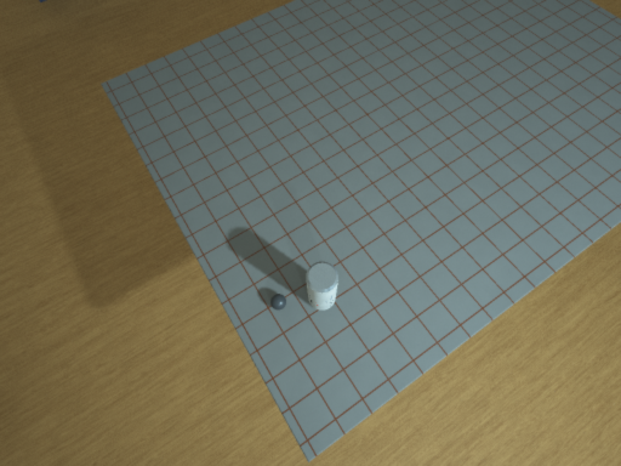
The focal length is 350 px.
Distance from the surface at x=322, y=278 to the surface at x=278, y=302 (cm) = 13.3
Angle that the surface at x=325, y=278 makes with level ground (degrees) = 0
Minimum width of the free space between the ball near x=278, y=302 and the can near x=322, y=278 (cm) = 4.3
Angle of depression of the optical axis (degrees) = 65
